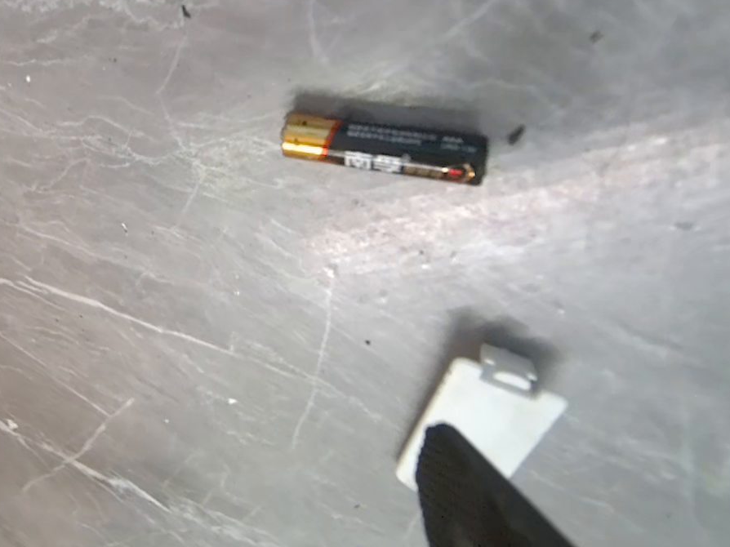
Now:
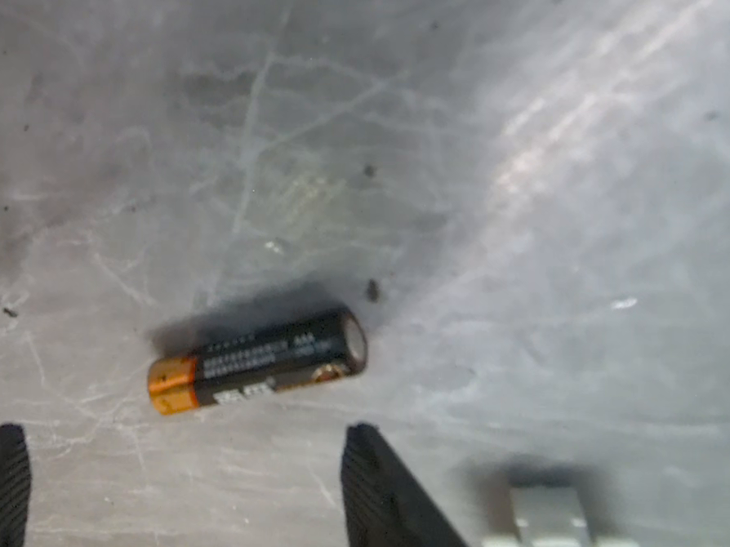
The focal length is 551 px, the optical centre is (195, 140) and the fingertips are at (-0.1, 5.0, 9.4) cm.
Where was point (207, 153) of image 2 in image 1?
out of view
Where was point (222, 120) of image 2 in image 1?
out of view
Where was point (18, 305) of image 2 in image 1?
[198, 9]
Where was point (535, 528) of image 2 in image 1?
[499, 367]
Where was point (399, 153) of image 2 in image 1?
[628, 34]
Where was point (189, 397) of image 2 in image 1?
[322, 145]
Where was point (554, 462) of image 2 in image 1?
[531, 334]
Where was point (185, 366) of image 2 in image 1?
[328, 122]
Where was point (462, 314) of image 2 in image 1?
[565, 184]
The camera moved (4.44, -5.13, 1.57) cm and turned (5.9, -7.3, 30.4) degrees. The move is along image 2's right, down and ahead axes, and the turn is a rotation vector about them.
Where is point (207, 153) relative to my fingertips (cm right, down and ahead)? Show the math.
Same point in image 1: out of view, so can't triangulate
Depth ≈ 8.7 cm
Right of the camera = (x − centre x) × depth ÷ focal length = (207 − 195) × 8.7 ÷ 551 = 0.2 cm
Down from the camera = (y − centre y) × depth ÷ focal length = (153 − 140) × 8.7 ÷ 551 = 0.2 cm
Offset = (right, down, depth) − fingertips = (0.2, 0.2, 8.7) − (-0.1, 5.0, 9.4) = (0.3, -4.8, -0.7) cm
Would closing now pinch that exact spot? no
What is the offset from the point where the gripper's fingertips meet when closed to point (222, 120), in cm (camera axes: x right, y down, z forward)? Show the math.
Same point in image 1: out of view, so can't triangulate
Depth ≈ 8.3 cm
Right of the camera = (x − centre x) × depth ÷ focal length = (222 − 195) × 8.3 ÷ 551 = 0.4 cm
Down from the camera = (y − centre y) × depth ÷ focal length = (120 − 140) × 8.3 ÷ 551 = -0.3 cm
Offset = (right, down, depth) − fingertips = (0.4, -0.3, 8.3) − (-0.1, 5.0, 9.4) = (0.5, -5.3, -1.1) cm
Would closing now pinch that exact spot? no
